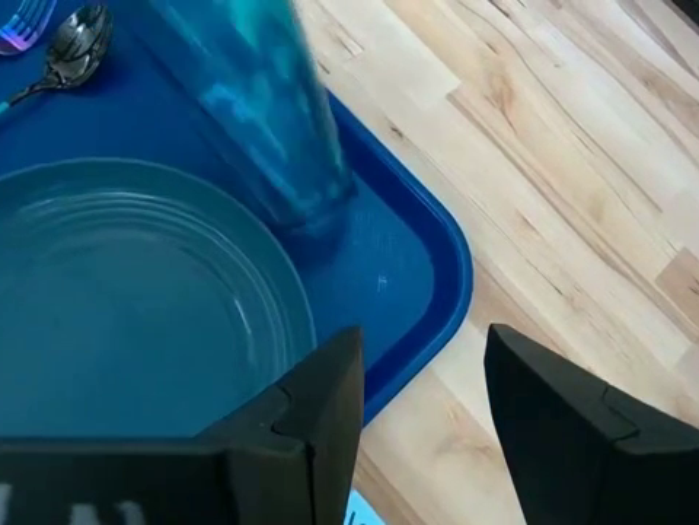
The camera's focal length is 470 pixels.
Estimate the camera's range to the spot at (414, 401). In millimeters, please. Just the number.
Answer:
306
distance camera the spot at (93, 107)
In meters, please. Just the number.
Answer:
0.343
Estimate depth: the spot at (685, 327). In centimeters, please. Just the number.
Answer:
33.4
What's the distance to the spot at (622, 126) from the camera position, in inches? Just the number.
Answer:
14.8
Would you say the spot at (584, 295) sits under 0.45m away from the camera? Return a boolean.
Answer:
True
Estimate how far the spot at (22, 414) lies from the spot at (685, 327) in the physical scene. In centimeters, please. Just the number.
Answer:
44.3
